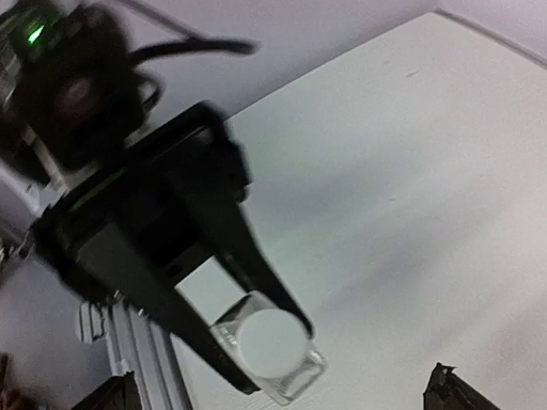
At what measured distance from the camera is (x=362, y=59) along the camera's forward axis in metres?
0.64

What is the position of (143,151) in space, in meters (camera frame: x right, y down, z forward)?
(-0.056, -0.023, 0.151)

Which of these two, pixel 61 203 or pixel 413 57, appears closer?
pixel 61 203

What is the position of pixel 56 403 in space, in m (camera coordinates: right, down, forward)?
(-0.326, 0.292, 0.427)

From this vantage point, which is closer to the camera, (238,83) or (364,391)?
(364,391)

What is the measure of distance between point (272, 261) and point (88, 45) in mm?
395

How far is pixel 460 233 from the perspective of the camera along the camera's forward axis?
1.250ft

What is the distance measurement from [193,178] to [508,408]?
1.114ft

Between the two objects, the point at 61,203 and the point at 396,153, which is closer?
the point at 61,203

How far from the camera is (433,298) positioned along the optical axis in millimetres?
352

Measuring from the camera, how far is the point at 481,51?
1.779 ft

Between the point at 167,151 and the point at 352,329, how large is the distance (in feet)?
0.97

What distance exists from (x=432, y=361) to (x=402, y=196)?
204mm

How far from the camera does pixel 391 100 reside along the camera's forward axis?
546 millimetres

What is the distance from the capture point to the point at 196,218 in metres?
0.14

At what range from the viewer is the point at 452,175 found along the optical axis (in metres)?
0.43

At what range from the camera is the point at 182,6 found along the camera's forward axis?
53.1cm

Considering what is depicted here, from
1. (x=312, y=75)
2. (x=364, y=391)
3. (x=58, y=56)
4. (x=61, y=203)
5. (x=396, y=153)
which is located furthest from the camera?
(x=312, y=75)

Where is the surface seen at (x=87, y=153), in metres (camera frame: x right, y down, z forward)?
(-0.057, -0.016, 0.102)

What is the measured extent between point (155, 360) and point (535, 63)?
29.12 inches

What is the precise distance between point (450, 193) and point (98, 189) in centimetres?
39.8

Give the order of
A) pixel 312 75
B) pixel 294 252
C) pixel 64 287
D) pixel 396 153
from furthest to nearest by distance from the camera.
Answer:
1. pixel 312 75
2. pixel 64 287
3. pixel 396 153
4. pixel 294 252

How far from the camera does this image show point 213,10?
1.822ft
